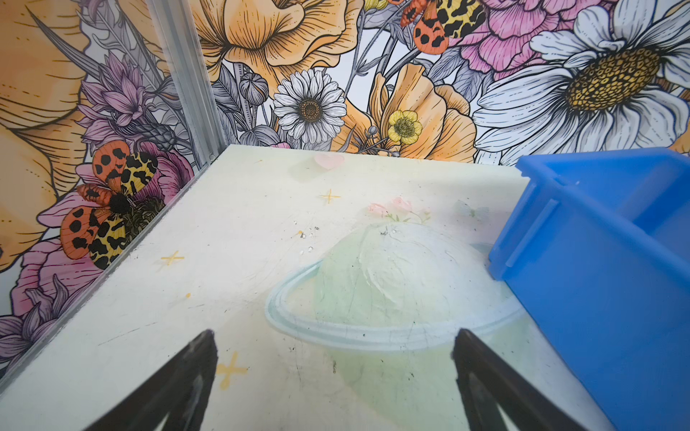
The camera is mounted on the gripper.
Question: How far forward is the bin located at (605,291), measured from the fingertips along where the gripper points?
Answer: Close to 5.5 centimeters.

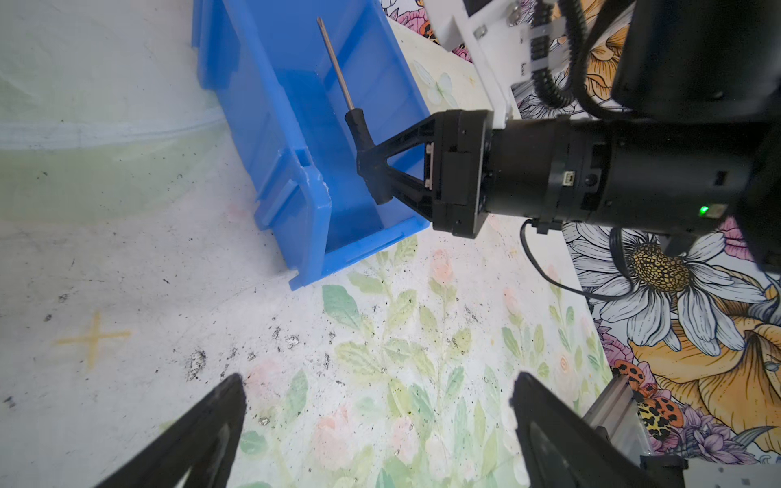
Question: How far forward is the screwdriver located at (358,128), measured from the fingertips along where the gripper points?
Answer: Close to 17.0 centimeters.

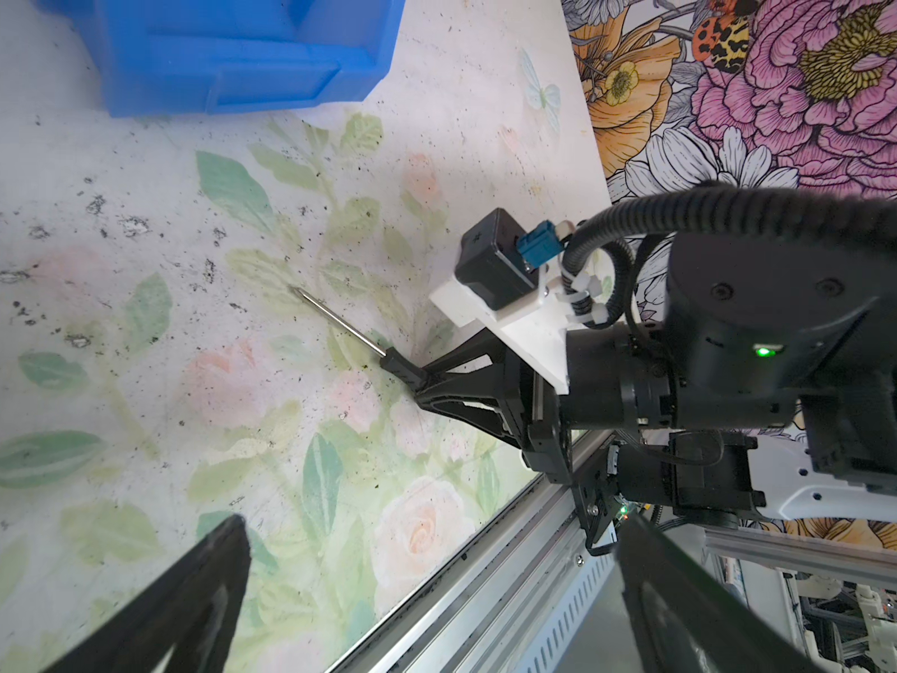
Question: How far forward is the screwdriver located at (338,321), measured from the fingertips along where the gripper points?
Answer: Close to 16.5 centimeters.

